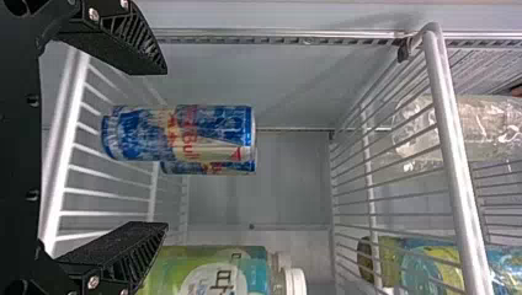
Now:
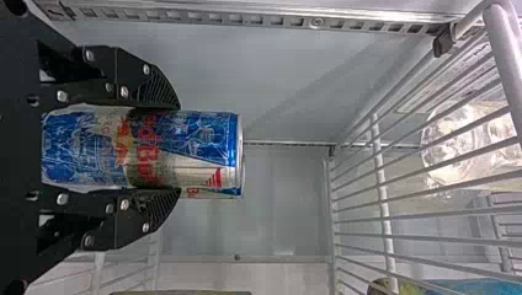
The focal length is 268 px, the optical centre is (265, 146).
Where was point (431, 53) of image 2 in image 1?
[396, 59]
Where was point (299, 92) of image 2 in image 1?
[300, 88]
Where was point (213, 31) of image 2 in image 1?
[233, 48]
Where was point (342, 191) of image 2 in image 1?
[339, 168]
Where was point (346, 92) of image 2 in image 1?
[338, 87]
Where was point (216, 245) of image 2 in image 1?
[234, 216]
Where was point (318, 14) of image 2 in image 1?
[308, 34]
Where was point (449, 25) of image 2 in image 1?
[407, 39]
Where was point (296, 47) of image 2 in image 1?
[294, 56]
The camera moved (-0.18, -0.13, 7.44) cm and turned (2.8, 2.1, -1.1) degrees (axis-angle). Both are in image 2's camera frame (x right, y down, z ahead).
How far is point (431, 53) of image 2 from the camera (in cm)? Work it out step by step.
Same point in image 1: (396, 59)
Lens distortion: small
With the camera's turn undone = (396, 59) rotated by (-2.8, -2.1, 1.1) degrees = (384, 77)
Parallax in x = 384 - 431 = -47 px
Pixels from centre = 384 - 265 = 119 px
Depth = (focal length * move right - pixels from centre * move ahead) / parallax = (268 * (-0.18) - 119 * 7.44) / (-47) = (-48.24 - 885.36) / (-47) = -933.6 / (-47) = 19.9 cm
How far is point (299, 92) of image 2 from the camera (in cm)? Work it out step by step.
Same point in image 1: (300, 88)
Lens distortion: small
With the camera's turn undone = (300, 88) rotated by (-2.8, -2.1, 1.1) degrees = (291, 102)
Parallax in y = 102 - 92 = 10 px
Pixels from centre = 102 - 146 = -44 px
Depth = (focal length * move down - pixels from centre * move ahead) / parallax = (268 * (-0.13) - (-44) * 7.44) / 10 = (-34.84 - (-327.36)) / 10 = 292.52 / 10 = 29.3 cm
